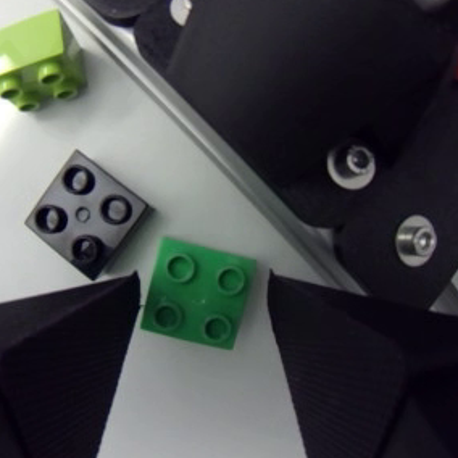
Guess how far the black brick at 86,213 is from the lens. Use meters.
It's roughly 0.115m from the lens.
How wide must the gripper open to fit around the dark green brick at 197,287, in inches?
Probably around 1.2in.
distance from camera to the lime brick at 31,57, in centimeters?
It's 10.7cm away.
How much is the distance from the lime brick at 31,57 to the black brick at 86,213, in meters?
Roughly 0.056m.
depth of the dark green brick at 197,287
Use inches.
The depth is 4.5in.
